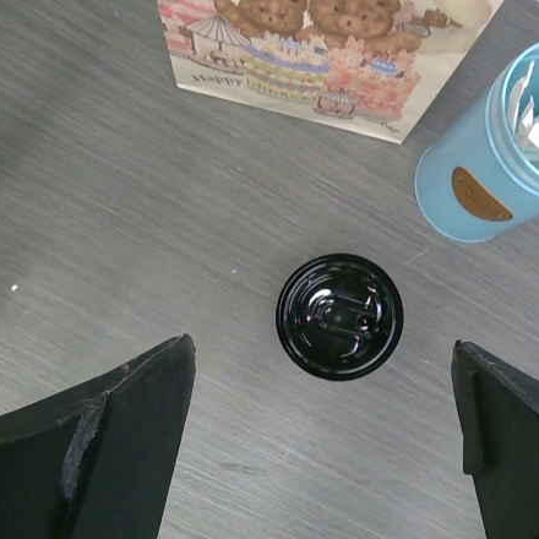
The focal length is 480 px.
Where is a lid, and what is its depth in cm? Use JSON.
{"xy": [339, 316], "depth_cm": 35.0}
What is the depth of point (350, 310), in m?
0.35
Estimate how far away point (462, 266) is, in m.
0.46
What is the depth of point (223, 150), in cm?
42.4
